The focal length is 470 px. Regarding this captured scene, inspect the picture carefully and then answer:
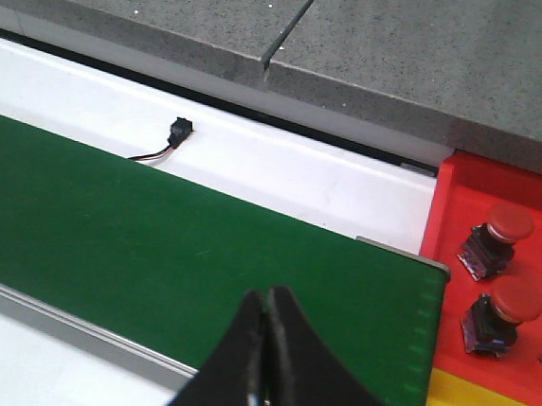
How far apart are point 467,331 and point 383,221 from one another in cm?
13.6

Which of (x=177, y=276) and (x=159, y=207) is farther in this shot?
(x=159, y=207)

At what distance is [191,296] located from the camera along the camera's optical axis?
1.139ft

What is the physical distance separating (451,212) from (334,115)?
0.542 feet

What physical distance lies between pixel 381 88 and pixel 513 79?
14.8 cm

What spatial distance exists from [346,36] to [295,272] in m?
0.31

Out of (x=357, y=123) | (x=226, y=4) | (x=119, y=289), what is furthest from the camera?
(x=226, y=4)

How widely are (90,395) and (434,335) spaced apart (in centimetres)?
26.5

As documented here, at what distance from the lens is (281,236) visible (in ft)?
1.26

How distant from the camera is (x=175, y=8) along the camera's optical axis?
0.55 meters

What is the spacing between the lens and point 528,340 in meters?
0.41

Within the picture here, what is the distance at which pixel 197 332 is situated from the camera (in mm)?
330

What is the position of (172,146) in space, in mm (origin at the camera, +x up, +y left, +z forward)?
(66, 113, 536)

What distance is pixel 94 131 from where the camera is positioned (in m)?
0.55

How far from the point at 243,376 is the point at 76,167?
1.279ft

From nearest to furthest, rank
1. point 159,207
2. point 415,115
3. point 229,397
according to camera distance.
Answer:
point 229,397 → point 159,207 → point 415,115

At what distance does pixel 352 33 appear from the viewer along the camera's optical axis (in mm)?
544

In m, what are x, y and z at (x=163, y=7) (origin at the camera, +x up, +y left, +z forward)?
(0.233, 0.128, 0.553)

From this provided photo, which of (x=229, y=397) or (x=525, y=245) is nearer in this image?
(x=229, y=397)

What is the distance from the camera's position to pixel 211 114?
57.9 cm

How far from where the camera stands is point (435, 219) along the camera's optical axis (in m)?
0.45

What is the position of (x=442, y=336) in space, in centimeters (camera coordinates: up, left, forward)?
(-11.5, -14.8, 40.9)

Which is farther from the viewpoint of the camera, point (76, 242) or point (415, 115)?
point (415, 115)
